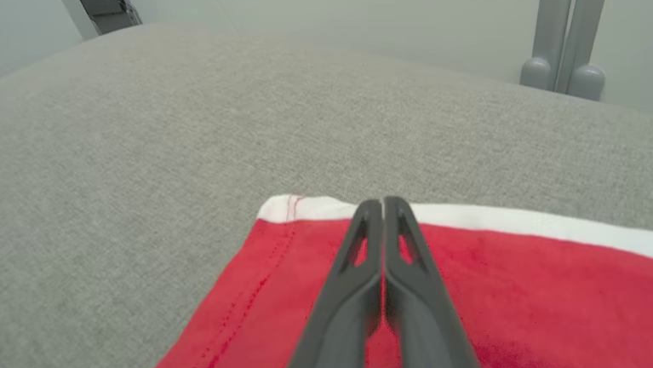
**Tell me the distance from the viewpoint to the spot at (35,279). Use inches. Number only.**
8.0

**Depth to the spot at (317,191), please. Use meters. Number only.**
0.212

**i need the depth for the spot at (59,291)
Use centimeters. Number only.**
19.6

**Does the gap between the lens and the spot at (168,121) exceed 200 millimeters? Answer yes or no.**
yes

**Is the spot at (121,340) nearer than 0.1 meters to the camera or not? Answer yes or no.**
no

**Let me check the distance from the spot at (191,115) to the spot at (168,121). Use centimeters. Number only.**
1.5

